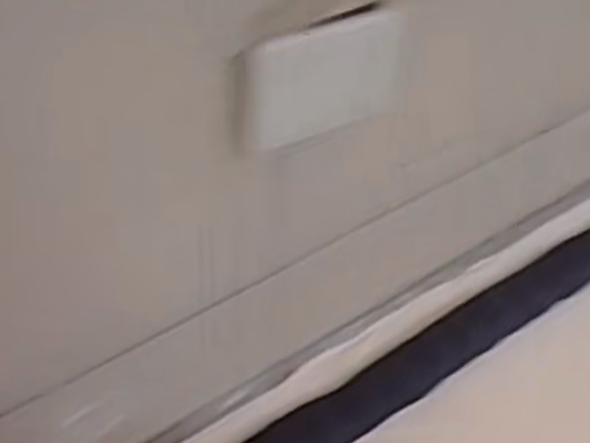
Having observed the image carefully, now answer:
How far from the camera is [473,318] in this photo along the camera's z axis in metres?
0.761

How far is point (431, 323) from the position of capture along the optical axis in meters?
0.752

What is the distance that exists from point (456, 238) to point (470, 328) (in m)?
0.092

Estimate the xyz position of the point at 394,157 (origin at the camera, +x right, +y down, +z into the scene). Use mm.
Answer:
(76, -47, 673)

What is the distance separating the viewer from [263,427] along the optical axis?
677 mm

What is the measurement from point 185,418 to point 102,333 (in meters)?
0.099

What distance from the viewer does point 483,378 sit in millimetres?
730

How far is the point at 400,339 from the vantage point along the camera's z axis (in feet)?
2.424

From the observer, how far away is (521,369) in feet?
2.437

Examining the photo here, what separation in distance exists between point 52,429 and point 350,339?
245 millimetres

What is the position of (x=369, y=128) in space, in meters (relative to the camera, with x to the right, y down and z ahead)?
(0.054, -0.064, 0.635)

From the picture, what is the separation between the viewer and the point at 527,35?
2.283 feet

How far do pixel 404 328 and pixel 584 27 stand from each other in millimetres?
286

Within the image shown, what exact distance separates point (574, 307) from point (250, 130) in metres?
0.401

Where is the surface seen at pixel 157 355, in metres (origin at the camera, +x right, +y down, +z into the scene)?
(-0.095, 0.094, 0.630)

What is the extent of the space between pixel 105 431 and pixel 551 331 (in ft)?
1.285

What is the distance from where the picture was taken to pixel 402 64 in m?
0.626

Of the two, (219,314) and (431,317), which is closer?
(219,314)

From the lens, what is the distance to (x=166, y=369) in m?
0.638
